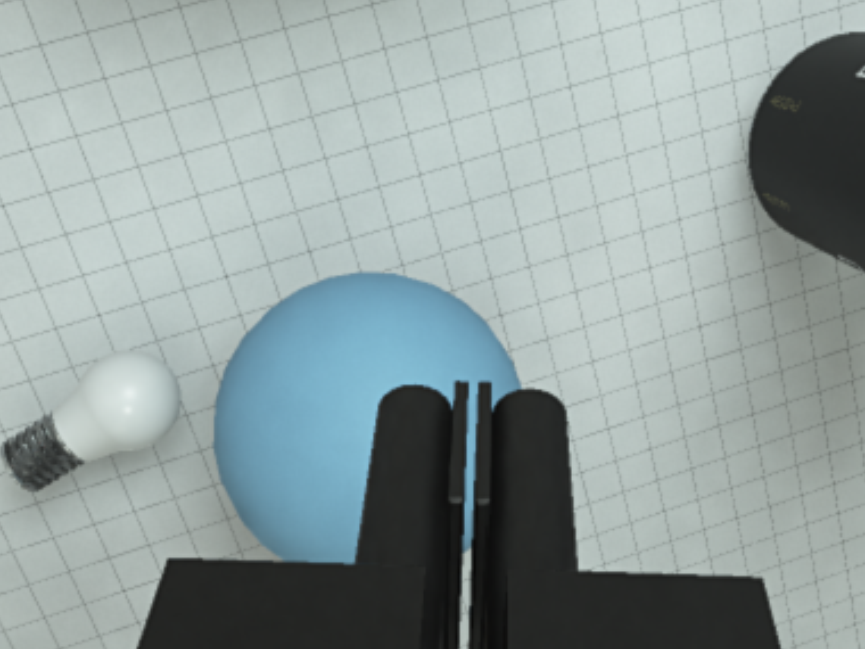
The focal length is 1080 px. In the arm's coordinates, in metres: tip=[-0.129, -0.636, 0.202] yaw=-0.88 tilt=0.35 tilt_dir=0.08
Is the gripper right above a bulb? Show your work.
Bulb: pixel (96, 420)
Spot straight below the gripper: (339, 167)
Offset right in the picture ≈ -0.053 m
Offset up in the picture ≈ -0.051 m
Picture right, in the arm's axes = (cos(yaw), sin(yaw)) = (cos(-0.88), sin(-0.88)) = (0.637, -0.771)
Picture up, in the arm's axes = (-sin(yaw), cos(yaw)) = (0.771, 0.637)
Move = offset right × picture right + offset up × picture up = -0.053 × (0.637, -0.771) + (-0.051) × (0.771, 0.637) = (-0.073, 0.008) m
Goal = tip + move = (-0.129, -0.636) + (-0.073, 0.008) = (-0.202, -0.628) m
Length of the move = √((-0.073)² + 0.008²) = 0.073 m
Lined up (within 0.02 m)? 0.073 ≥ 0.02, so no
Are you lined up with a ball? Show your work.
Ball: pixel (328, 399)
Spot straight below the gripper: (339, 167)
Offset right in the picture ≈ -0.007 m
Offset up in the picture ≈ -0.032 m
Picture right, in the arm's axes = (cos(yaw), sin(yaw)) = (cos(-0.88), sin(-0.88)) = (0.637, -0.771)
Picture up, in the arm's axes = (-sin(yaw), cos(yaw)) = (0.771, 0.637)
Move = offset right × picture right + offset up × picture up = -0.007 × (0.637, -0.771) + (-0.032) × (0.771, 0.637) = (-0.029, -0.015) m
Goal = tip + move = (-0.129, -0.636) + (-0.029, -0.015) = (-0.158, -0.651) m
Length of the move = √((-0.029)² + (-0.015)²) = 0.033 m
Lined up (within 0.02 m)? 0.033 ≥ 0.02, so no
